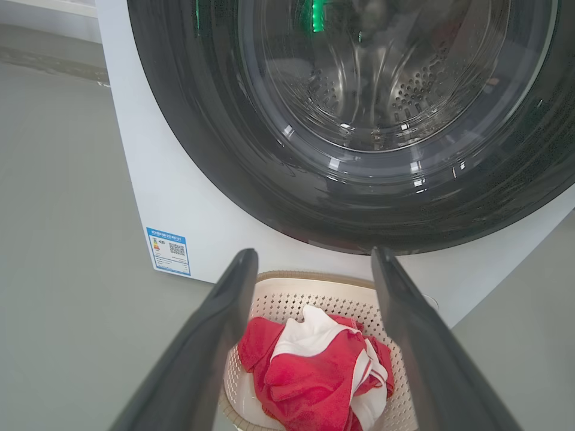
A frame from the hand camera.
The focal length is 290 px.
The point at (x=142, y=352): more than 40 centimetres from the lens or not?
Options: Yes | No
Yes

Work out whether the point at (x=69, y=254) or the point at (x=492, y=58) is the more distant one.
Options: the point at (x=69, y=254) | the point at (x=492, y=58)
the point at (x=69, y=254)

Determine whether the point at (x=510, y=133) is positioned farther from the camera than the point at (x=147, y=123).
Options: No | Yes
No

